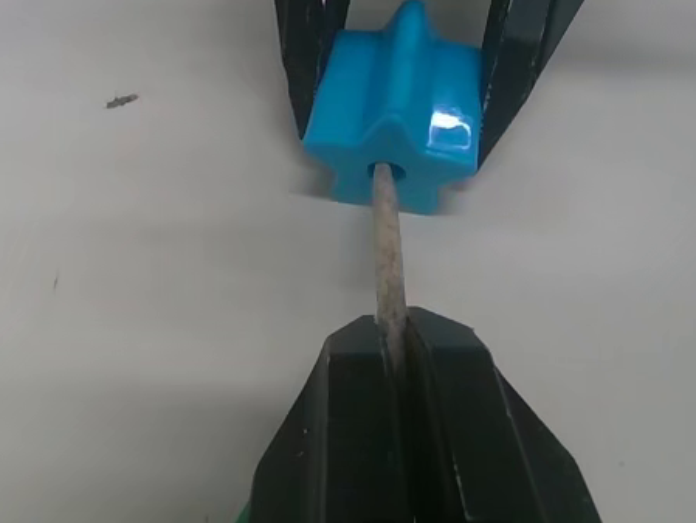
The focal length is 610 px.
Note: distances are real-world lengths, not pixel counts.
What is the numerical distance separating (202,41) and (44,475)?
4.02 inches

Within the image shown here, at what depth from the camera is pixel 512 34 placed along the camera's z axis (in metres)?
0.114

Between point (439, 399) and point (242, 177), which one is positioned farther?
point (242, 177)

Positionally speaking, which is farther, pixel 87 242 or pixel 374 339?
pixel 87 242

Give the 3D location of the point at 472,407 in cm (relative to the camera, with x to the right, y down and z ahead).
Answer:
(1.4, 1.6, 6.7)

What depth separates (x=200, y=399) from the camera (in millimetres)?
114

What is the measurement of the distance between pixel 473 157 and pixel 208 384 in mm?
66

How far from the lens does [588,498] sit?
61 millimetres

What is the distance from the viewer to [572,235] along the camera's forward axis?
0.128 m

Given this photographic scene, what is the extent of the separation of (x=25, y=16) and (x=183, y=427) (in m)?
0.115

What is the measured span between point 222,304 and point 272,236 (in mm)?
18

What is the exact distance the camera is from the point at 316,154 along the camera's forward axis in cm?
11.7

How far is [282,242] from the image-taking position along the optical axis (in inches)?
5.02

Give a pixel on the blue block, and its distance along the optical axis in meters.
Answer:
(396,109), 0.107 meters

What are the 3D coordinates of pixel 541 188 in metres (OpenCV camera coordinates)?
(0.042, -0.016, 0.132)

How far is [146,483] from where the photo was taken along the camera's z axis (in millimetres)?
108

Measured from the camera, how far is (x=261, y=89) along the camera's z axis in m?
0.142

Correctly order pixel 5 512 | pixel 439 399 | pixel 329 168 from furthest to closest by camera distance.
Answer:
pixel 329 168
pixel 5 512
pixel 439 399
